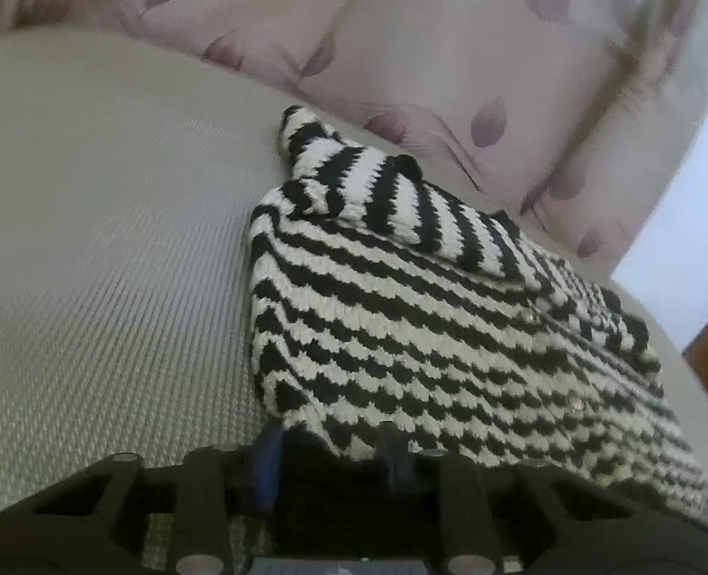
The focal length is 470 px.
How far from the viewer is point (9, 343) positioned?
13.6cm

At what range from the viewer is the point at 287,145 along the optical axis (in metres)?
0.394

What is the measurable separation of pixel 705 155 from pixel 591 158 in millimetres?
308

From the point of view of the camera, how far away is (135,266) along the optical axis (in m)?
0.203

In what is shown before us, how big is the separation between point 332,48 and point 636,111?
47.9 centimetres

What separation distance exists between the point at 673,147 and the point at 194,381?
0.844 meters

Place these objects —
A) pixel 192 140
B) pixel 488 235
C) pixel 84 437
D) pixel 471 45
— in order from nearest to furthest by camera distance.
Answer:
pixel 84 437
pixel 192 140
pixel 488 235
pixel 471 45

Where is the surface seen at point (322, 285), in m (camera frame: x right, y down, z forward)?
(-0.017, -0.001, 0.247)

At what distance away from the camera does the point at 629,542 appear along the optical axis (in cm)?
5.6

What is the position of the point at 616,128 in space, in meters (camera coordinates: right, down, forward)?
(0.420, -0.261, 0.622)

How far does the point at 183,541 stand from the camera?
0.202 ft

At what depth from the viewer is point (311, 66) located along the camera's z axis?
0.588m

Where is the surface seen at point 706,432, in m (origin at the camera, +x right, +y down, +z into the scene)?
(0.492, 0.188, 0.477)

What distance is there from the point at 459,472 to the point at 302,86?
2.005 ft

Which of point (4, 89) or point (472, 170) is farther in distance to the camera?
point (472, 170)

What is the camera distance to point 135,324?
0.177 metres

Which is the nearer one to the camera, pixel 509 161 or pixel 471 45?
pixel 471 45

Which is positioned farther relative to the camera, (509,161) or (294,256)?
(509,161)

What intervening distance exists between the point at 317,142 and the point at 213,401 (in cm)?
28.2

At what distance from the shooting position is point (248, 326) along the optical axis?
21.0 cm

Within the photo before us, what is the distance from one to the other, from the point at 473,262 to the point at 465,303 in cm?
6.0

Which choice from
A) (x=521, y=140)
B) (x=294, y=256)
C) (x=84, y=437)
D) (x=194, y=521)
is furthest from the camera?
(x=521, y=140)

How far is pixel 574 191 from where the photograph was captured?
0.696 metres
